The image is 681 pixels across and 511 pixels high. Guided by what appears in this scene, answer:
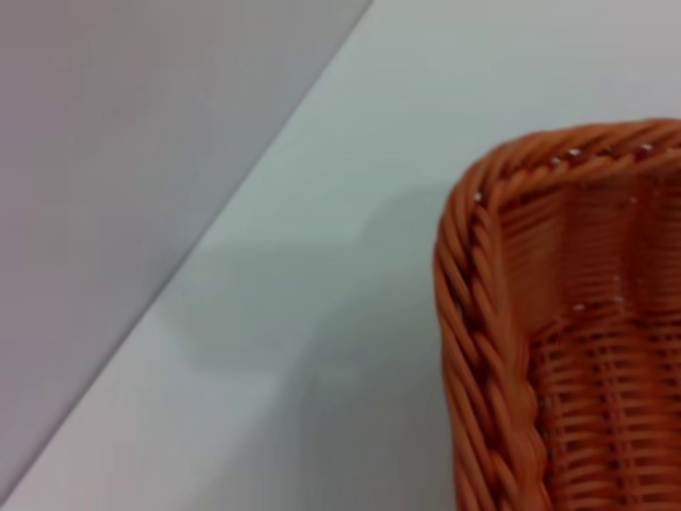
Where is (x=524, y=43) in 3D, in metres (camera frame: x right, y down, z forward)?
(0.085, -0.096, 0.291)

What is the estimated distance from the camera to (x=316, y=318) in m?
0.28

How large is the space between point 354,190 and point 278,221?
3.7 cm

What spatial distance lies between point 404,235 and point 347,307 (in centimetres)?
3.9

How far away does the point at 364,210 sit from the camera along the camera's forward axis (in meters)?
0.28

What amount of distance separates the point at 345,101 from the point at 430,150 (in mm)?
47

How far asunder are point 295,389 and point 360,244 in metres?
0.07

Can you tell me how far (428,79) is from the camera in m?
0.29

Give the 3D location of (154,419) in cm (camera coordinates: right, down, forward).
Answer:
(-7.5, 6.8, 27.5)

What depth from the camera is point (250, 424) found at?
269mm

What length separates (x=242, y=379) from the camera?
27.4 centimetres

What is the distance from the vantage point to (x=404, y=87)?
0.30 m

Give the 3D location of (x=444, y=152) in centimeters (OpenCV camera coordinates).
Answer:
(4.9, -4.6, 28.4)

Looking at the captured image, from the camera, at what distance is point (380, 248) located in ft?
0.91

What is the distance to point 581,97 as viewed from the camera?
280mm

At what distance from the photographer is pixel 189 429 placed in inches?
10.72

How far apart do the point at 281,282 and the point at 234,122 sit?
0.231 ft

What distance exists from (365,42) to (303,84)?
0.124 feet
